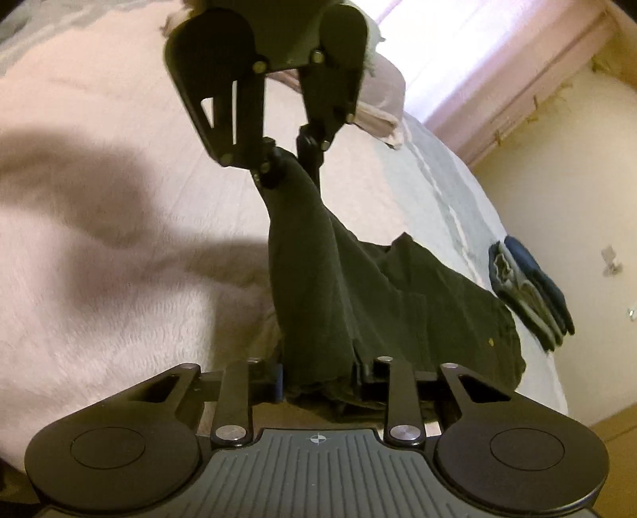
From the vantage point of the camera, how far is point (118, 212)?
21.1 cm

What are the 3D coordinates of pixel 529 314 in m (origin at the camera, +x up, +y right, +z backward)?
(-0.119, 0.631, -0.666)

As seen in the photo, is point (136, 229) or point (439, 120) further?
point (439, 120)

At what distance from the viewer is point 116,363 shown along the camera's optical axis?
156mm

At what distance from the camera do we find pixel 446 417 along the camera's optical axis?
0.07 metres

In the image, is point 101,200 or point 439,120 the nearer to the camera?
point 101,200

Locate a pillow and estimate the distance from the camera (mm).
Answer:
(382, 99), 732 mm

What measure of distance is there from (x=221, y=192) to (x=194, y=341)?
0.17 metres

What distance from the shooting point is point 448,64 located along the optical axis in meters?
1.30

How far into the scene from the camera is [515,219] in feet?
5.77

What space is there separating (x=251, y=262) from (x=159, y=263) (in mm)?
85

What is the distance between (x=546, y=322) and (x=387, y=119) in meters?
0.78

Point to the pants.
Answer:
(358, 287)

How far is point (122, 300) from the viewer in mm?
180

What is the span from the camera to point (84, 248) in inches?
7.02

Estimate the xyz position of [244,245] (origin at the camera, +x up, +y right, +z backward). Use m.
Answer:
(0.026, -0.061, -0.273)

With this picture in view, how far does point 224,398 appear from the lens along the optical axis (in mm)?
70

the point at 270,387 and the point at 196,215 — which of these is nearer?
the point at 270,387

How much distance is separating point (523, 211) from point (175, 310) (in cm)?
228.3
